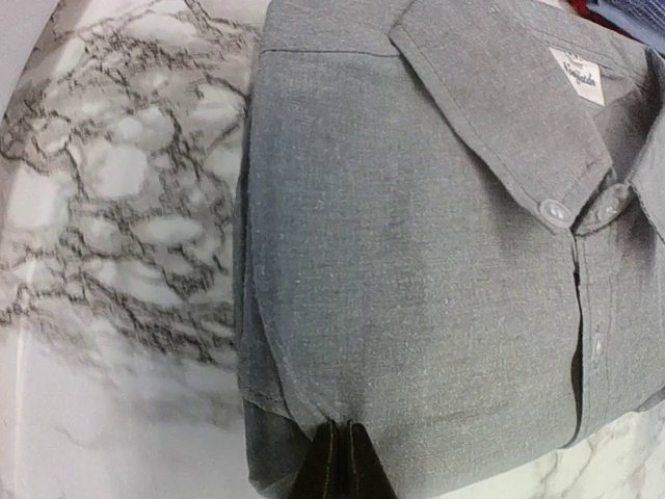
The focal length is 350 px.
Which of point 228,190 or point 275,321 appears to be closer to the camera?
point 275,321

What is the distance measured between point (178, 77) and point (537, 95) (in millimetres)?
154

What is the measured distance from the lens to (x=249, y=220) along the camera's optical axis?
0.341 ft

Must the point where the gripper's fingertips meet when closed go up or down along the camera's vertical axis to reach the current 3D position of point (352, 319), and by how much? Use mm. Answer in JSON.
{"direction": "up", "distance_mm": 34}

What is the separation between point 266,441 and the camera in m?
0.10

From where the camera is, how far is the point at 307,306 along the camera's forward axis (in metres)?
0.10

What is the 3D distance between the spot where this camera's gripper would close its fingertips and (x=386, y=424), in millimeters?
16

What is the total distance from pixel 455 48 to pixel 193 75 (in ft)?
0.35

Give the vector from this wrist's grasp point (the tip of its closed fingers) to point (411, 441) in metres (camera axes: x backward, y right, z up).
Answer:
(-0.008, 0.023, -0.007)

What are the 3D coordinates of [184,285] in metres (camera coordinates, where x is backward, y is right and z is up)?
(-0.115, -0.054, -0.010)

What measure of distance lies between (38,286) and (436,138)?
16.1 centimetres

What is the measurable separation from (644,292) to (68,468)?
0.28 m

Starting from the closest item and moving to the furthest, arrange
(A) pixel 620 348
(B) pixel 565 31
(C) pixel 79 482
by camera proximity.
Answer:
(C) pixel 79 482, (A) pixel 620 348, (B) pixel 565 31

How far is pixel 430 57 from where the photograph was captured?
121mm

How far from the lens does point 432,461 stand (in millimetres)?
102

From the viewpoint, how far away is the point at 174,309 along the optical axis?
0.11 metres

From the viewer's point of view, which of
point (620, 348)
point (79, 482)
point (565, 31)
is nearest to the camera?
point (79, 482)

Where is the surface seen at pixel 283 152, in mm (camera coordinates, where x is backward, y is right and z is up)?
(-107, -18, 33)

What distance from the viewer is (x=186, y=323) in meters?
0.11

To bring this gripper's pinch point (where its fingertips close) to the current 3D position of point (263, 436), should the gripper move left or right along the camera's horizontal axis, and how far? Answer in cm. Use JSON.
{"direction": "left", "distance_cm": 2.5}

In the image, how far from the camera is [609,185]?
131 mm

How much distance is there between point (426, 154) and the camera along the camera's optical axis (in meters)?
0.12

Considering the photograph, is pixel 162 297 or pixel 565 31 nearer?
pixel 162 297

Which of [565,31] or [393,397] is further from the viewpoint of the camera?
[565,31]

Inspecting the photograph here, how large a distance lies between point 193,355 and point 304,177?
2.86 inches

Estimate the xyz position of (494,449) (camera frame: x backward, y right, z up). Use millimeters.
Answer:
(-107, 57, -71)

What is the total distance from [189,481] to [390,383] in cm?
8.9
